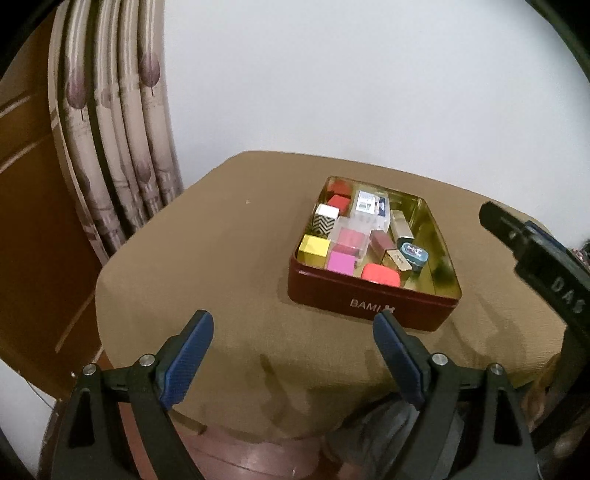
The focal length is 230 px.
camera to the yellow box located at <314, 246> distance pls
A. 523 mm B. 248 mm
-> B
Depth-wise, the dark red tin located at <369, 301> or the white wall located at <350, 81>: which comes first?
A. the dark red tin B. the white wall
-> A
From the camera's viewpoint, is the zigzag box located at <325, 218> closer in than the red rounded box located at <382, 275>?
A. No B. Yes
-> A
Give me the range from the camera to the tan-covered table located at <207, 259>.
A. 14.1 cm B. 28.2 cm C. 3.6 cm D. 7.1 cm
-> B
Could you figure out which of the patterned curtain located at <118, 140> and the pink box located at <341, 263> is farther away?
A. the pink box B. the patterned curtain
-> B
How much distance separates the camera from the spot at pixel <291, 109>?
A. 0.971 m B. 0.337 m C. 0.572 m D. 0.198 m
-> C
